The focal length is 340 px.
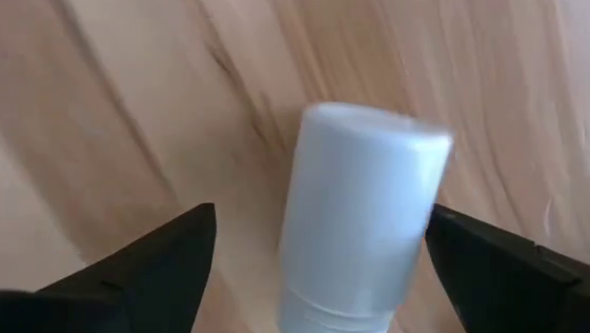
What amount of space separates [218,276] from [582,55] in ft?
0.463

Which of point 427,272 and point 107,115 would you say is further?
point 427,272

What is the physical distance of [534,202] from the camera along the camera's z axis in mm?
120

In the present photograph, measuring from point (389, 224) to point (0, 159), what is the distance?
0.124 m

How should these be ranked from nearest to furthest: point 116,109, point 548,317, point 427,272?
1. point 548,317
2. point 116,109
3. point 427,272

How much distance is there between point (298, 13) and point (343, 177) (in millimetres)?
51

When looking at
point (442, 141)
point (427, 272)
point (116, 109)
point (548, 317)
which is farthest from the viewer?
point (427, 272)

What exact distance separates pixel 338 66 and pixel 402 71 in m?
0.020

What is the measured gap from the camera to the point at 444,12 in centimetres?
10.1

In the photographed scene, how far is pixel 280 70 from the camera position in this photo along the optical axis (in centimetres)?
10.5

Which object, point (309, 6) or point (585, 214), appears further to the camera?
point (585, 214)

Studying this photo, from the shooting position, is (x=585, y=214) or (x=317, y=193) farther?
(x=585, y=214)

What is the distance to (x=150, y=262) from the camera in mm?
68

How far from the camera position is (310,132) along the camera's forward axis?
9.0 centimetres

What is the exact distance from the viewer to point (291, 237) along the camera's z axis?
3.97 inches

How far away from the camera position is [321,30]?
0.333 ft

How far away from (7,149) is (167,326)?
0.278 feet

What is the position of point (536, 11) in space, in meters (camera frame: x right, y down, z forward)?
(0.073, -0.047, 0.102)

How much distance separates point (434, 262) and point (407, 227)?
0.019 metres

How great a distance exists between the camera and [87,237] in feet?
0.392

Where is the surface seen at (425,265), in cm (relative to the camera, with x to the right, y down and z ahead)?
(4.8, 3.6, 12.7)

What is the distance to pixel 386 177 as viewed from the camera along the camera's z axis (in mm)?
85

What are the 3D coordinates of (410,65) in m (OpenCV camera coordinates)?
(0.036, -0.031, 0.105)
